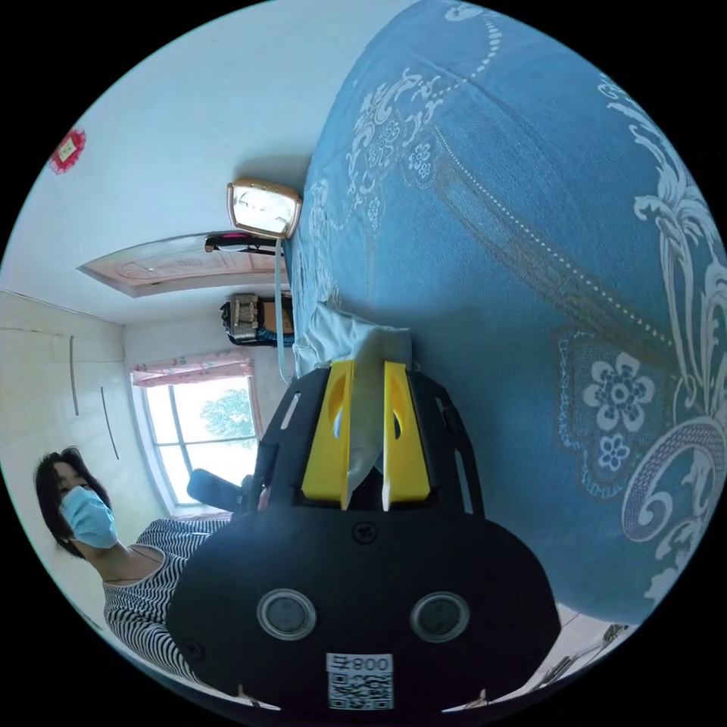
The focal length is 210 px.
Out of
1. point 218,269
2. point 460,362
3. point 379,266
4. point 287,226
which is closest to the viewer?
point 460,362

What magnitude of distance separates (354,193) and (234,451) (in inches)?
207.67

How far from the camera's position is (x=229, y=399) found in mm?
3974

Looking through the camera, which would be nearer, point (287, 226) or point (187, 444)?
point (287, 226)

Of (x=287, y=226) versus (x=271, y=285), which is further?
(x=271, y=285)

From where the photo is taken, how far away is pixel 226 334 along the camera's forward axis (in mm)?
3710

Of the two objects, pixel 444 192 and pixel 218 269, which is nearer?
pixel 444 192

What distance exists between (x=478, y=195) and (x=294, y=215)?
4.625 feet

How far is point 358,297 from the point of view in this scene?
0.470 metres

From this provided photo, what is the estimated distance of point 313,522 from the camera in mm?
47

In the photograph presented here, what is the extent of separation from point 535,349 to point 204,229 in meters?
2.169

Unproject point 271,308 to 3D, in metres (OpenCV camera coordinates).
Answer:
(-1.583, -1.005, 3.250)

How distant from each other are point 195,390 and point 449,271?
509.1cm

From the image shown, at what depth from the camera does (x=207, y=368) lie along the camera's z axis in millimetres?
3598

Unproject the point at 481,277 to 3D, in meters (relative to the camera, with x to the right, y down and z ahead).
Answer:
(0.115, -0.092, 0.185)

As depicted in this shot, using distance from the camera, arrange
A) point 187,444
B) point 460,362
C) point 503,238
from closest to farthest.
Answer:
point 503,238, point 460,362, point 187,444

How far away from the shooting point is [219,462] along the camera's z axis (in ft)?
13.051

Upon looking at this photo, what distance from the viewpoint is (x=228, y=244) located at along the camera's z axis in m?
1.442

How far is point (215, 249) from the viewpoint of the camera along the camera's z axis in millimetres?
1452

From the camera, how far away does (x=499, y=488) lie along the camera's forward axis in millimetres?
179

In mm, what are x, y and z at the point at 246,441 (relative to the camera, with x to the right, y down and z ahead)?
(-2709, 1625, 4197)

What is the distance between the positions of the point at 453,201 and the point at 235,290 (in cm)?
351.7

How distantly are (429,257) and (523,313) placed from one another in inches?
5.87
